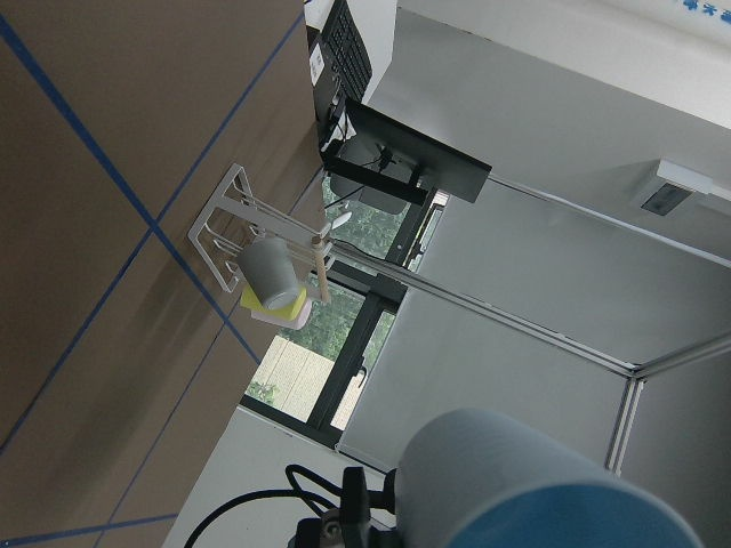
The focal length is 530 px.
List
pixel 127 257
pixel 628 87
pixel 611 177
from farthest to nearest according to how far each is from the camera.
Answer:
pixel 611 177 → pixel 628 87 → pixel 127 257

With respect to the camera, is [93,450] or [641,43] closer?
[93,450]

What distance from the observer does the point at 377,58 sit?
1606 millimetres

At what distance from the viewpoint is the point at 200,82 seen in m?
0.615

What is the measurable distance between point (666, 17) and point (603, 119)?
45.2 centimetres

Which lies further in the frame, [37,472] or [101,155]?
[37,472]

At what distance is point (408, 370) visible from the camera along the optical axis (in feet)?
8.935

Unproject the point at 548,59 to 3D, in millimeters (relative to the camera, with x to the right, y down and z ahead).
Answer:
(762, -907, 2214)

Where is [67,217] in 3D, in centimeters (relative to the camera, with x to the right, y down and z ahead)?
(-28.3, -5.6, 50.3)

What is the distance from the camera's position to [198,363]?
3.184 ft

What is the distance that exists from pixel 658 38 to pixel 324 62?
1851mm

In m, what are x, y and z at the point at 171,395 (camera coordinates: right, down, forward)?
(-0.335, 0.205, 0.916)

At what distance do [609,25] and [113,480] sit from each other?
7.995ft

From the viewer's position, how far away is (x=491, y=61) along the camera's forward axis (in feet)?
7.653

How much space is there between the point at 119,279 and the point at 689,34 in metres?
2.486

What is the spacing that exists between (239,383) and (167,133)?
2.640 ft

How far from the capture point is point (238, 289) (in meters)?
1.009

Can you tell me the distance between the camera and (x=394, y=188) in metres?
1.284

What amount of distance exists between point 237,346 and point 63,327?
59.2 centimetres

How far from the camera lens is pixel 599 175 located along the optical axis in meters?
2.687

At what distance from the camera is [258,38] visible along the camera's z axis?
2.290 ft

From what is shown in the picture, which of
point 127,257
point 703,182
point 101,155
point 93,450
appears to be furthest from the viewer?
point 703,182

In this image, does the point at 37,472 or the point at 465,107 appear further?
the point at 465,107
